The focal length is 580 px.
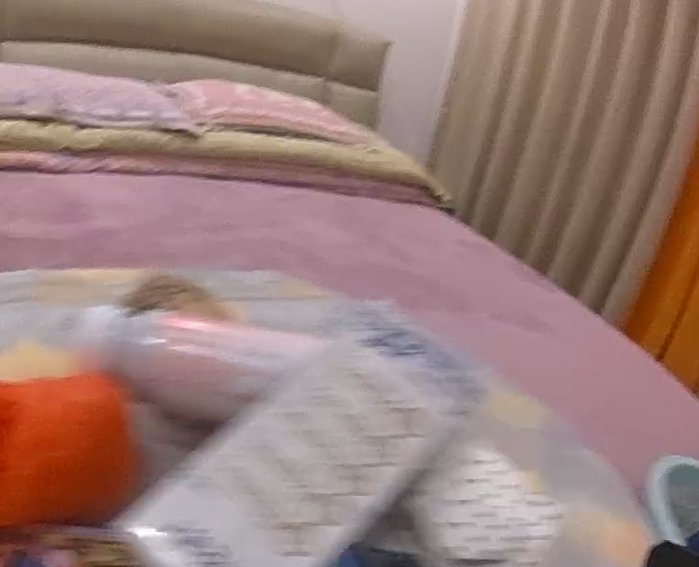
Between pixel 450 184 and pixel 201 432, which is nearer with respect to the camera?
pixel 201 432

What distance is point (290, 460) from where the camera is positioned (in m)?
0.174

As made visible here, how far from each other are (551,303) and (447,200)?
0.845 m

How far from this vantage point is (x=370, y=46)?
8.122 ft

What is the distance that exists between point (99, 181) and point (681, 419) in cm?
148.1

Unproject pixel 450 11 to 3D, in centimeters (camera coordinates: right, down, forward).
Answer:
(60.3, -143.6, 277.3)

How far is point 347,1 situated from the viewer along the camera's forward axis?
2.496m

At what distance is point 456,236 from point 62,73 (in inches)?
51.60

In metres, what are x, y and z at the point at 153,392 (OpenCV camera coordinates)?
(-0.084, 0.046, 0.233)

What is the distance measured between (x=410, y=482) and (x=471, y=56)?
2.910 metres

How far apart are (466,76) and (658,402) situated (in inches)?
81.49

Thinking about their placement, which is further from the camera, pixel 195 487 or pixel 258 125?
pixel 258 125

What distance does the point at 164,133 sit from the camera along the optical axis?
1.549 meters

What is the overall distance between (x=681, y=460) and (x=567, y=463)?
0.212m

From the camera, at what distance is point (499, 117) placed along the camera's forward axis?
2.603 metres

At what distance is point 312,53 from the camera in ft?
7.650

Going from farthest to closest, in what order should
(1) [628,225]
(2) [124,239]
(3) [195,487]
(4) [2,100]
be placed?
(1) [628,225] > (4) [2,100] > (2) [124,239] > (3) [195,487]

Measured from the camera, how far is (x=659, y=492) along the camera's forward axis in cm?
42.3

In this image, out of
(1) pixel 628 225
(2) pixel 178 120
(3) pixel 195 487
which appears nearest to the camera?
(3) pixel 195 487

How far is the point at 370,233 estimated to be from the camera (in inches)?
59.24

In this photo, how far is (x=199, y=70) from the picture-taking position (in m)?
2.052

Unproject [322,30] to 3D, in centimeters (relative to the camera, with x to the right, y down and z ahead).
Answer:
(-5.2, -109.6, 232.3)

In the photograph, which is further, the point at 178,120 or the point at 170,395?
the point at 178,120
